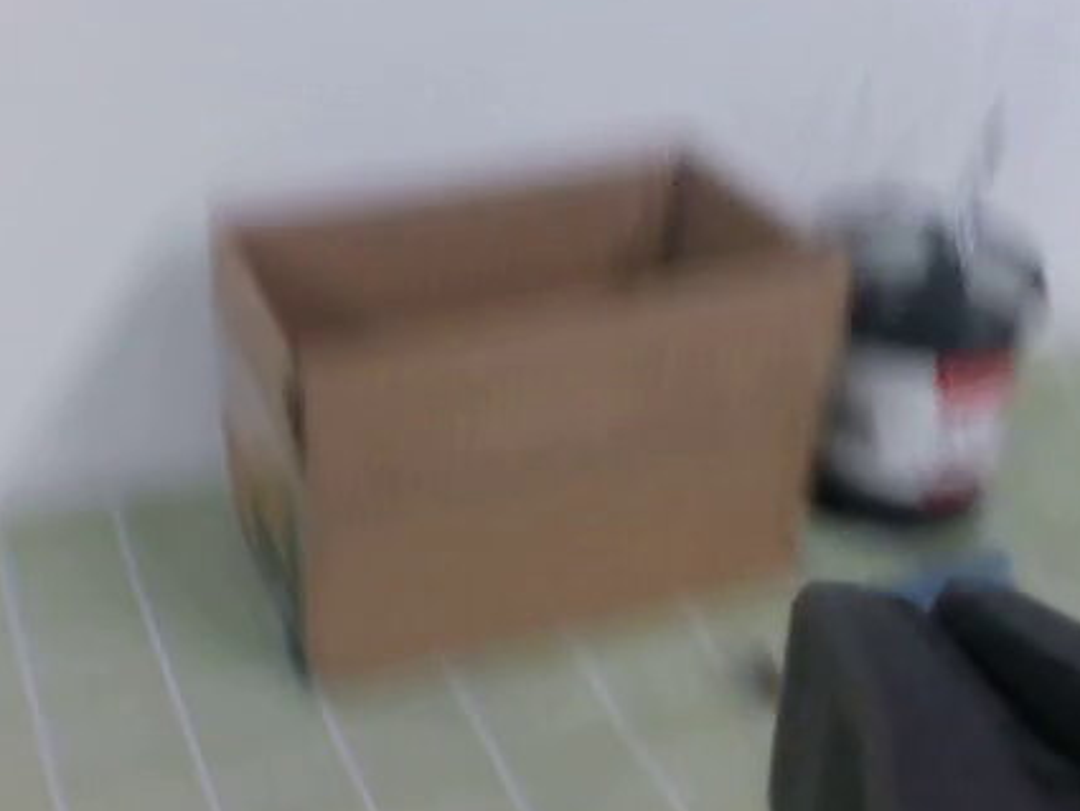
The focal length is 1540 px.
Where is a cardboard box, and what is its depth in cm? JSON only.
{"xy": [522, 410], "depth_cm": 51.1}
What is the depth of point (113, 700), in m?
0.549
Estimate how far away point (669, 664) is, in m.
0.557
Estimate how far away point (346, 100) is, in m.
0.584
